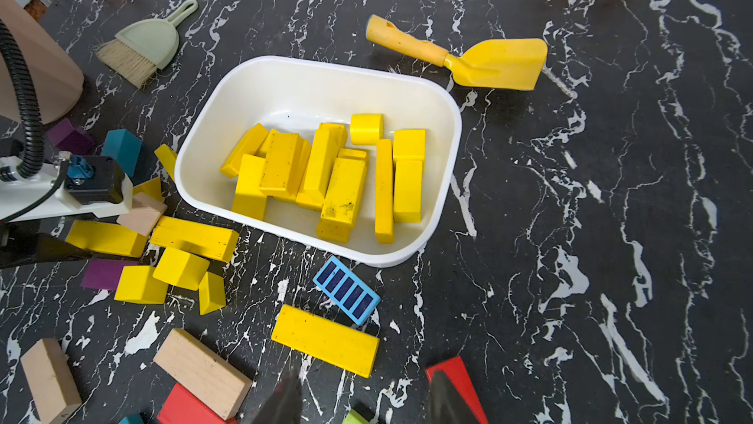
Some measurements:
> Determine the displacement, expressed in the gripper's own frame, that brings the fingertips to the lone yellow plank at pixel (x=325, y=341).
1.4 inches to the left / 4.2 inches down / 4.5 inches forward
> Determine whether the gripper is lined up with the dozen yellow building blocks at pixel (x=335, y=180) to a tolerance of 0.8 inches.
no
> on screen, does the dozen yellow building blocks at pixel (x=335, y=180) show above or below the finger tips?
above
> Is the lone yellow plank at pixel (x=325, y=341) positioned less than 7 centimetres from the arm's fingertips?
no
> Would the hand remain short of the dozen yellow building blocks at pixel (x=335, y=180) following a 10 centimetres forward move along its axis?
yes
